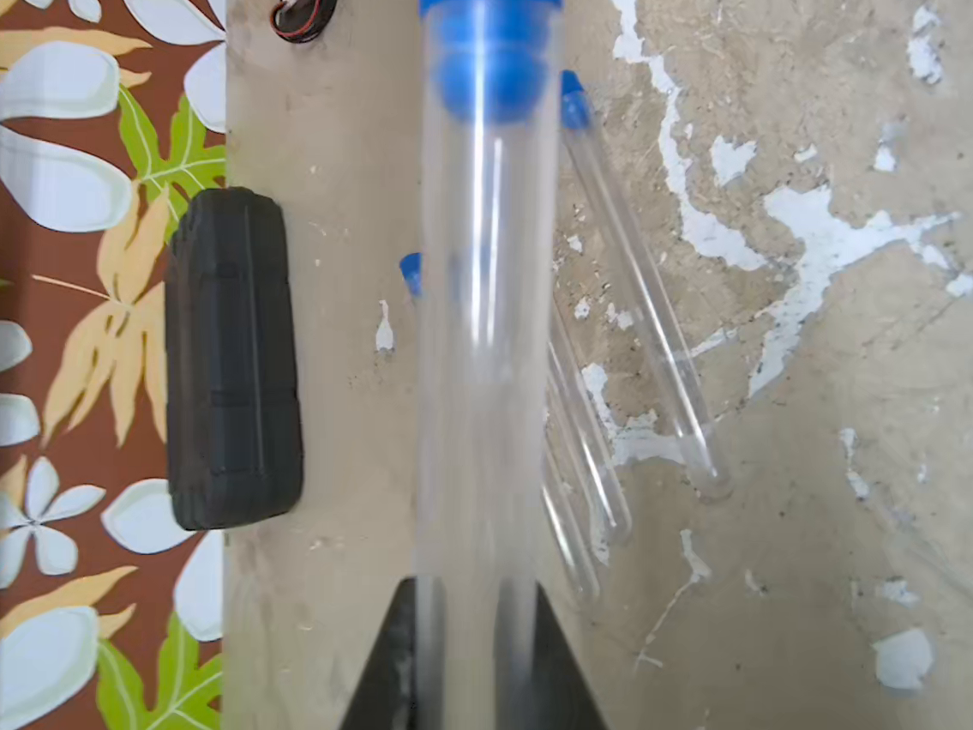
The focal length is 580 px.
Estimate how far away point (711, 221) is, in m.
0.20
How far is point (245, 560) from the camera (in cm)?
52.4
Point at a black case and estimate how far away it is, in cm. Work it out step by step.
Position in the image: (233, 374)
Edges: (231, 188), (235, 525)
Size in pixels = sqrt((235 - 231)**2 + (525 - 188)**2) = 337 px
True size ~ 24.0 cm
Distance from the camera = focal length * true size / size in pixels = 580 * 24.0 / 337 = 41.3 cm
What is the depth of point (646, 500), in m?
0.21
